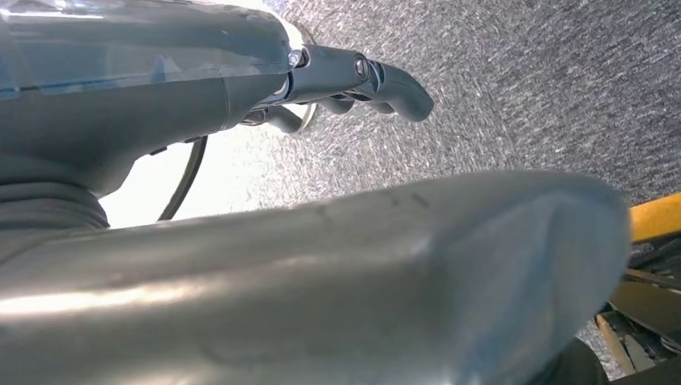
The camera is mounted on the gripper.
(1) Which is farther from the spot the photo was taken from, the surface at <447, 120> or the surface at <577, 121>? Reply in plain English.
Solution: The surface at <447, 120> is deeper.
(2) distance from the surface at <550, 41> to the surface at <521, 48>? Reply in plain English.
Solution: The distance is about 45 millimetres.
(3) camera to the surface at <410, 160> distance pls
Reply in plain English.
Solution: It's 779 millimetres away.
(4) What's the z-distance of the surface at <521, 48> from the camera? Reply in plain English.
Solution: About 586 millimetres.
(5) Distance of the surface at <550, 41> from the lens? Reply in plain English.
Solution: Roughly 552 millimetres from the viewpoint.
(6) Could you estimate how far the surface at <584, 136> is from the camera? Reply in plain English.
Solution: 528 millimetres or so.
